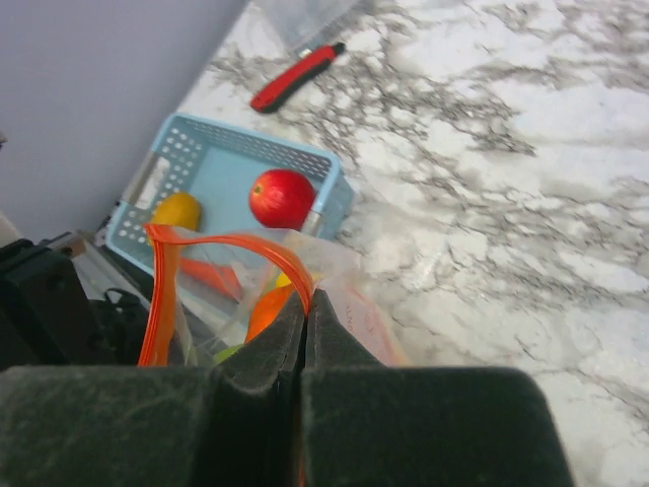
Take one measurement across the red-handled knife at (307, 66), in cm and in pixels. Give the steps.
Physical size ≈ 14.9 cm
Endpoints: (256, 109), (336, 43)
Size in the image = √((336 - 256)² + (109 - 43)²) = 104 px
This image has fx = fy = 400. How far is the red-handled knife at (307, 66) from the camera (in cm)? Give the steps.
Distance = focal length · physical size / size in the image = 400 · 14.9 / 104 = 57.3 cm
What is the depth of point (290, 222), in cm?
46.6
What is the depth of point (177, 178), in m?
0.596
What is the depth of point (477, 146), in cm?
45.1
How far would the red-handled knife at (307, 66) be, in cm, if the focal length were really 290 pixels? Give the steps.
Distance = focal length · physical size / size in the image = 290 · 14.9 / 104 = 41.5 cm
